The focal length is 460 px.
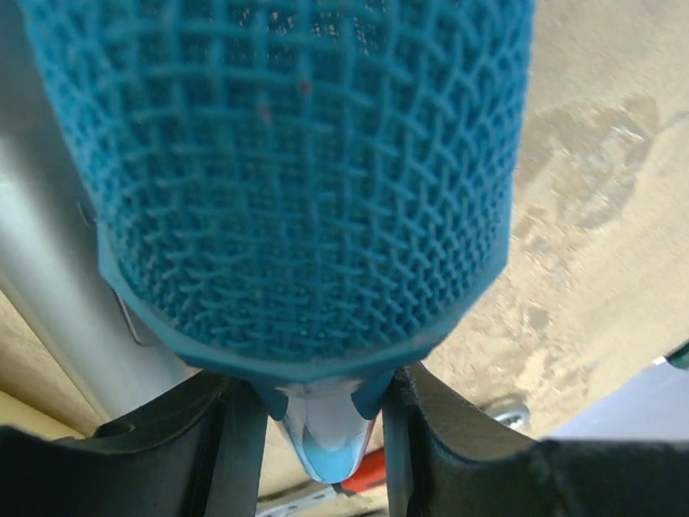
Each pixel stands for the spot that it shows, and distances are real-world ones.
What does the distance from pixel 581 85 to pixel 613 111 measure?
0.058 feet

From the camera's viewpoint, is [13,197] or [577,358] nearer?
[13,197]

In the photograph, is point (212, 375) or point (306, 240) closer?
point (306, 240)

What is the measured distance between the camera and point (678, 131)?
15.0 cm

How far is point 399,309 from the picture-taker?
0.078 m

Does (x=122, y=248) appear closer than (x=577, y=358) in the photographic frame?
Yes

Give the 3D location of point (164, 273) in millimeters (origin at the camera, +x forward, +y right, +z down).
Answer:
(72, -28, 2)

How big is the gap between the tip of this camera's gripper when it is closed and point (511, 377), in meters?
0.163

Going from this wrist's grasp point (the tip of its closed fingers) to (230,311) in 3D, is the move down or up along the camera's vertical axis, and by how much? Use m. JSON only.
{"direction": "up", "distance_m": 0.017}

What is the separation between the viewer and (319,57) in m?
0.053

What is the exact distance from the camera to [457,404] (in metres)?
0.088

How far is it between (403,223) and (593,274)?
0.560 feet

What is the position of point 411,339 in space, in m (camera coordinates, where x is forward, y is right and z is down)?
(0.083, 0.012, 0.015)

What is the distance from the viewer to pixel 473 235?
0.075 metres

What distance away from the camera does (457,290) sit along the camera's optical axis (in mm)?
80

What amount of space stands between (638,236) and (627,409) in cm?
23.0

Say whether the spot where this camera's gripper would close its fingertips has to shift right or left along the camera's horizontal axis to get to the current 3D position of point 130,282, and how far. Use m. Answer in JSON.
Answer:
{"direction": "left", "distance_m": 0.030}

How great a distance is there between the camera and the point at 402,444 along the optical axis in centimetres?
8.9

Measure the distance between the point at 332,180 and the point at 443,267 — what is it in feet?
0.085

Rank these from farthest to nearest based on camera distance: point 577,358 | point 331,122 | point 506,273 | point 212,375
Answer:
1. point 577,358
2. point 506,273
3. point 212,375
4. point 331,122

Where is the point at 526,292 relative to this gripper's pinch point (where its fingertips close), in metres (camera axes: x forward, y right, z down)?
(0.054, 0.086, -0.011)

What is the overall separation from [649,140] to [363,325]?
13.2 centimetres

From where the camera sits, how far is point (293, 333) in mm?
76

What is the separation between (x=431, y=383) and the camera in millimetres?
97

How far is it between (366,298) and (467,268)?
0.73 inches

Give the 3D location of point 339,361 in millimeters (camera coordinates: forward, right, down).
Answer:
(81, -1, 18)

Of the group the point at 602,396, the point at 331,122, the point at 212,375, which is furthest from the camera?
the point at 602,396
